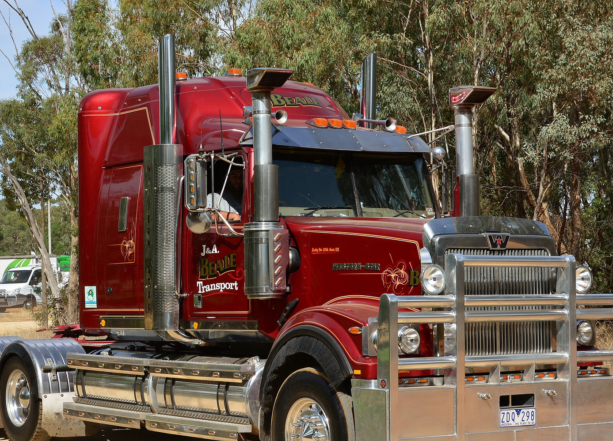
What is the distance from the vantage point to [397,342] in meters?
6.98

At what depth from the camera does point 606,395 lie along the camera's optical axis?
792 centimetres

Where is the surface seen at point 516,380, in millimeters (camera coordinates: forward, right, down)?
(7560, 1709, 1300)

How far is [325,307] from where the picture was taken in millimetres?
7963

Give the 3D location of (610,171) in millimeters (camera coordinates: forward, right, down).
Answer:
(29400, 9616, -1568)

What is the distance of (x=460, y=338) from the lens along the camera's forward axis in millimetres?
7248

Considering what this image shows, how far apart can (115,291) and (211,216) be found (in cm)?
235

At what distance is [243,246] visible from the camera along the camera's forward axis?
29.4 ft

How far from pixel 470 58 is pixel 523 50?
98.1 inches

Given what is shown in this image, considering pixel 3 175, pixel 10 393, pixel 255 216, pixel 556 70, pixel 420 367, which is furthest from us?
pixel 3 175

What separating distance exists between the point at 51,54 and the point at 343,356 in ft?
105

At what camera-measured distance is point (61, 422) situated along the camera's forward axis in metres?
11.2

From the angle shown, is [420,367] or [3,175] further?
[3,175]

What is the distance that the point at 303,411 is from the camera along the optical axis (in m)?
7.97

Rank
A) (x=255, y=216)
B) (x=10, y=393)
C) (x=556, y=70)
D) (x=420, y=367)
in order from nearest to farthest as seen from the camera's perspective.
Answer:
(x=420, y=367)
(x=255, y=216)
(x=10, y=393)
(x=556, y=70)

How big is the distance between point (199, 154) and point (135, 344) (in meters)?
3.37

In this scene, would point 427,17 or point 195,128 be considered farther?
point 427,17

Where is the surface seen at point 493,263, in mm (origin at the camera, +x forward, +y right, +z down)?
(7530, 1506, 346)

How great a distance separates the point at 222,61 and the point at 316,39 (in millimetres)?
4334

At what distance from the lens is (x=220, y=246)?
9380mm

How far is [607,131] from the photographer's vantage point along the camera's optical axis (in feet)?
73.1

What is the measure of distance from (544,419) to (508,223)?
1.66m

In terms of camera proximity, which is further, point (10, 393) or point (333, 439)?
point (10, 393)
